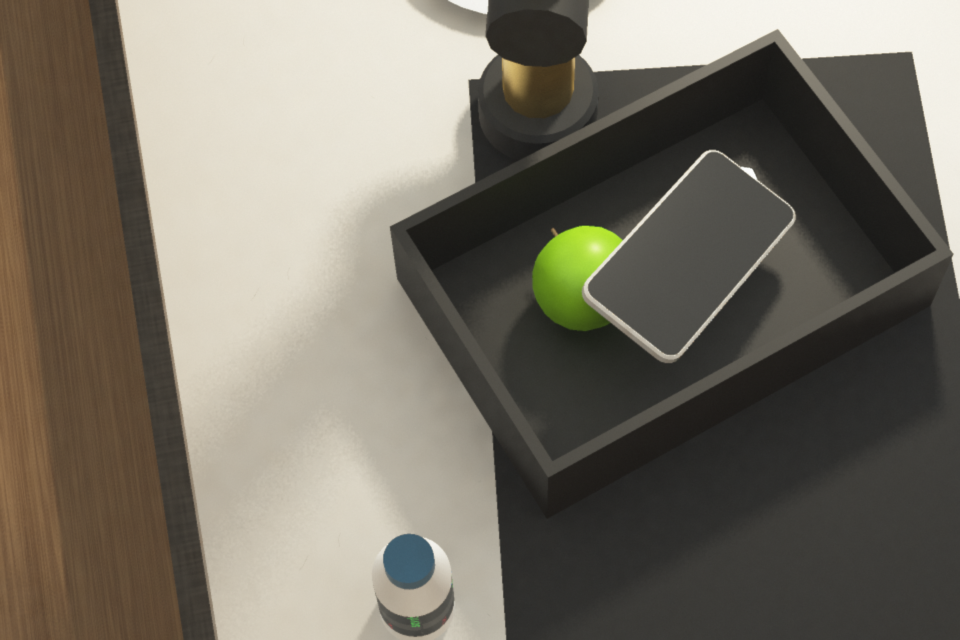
From the phone at [688, 256], how far is the bottle at [414, 588], in centimeters? Just the number.
=> 28.5
I want to know how far the phone at [688, 256] is from the camera. [centimeters] Just the number.
=> 119.2
Find which of the surface at [752, 123] and the bottle at [414, 588] lies farther from the camera.
=> surface at [752, 123]
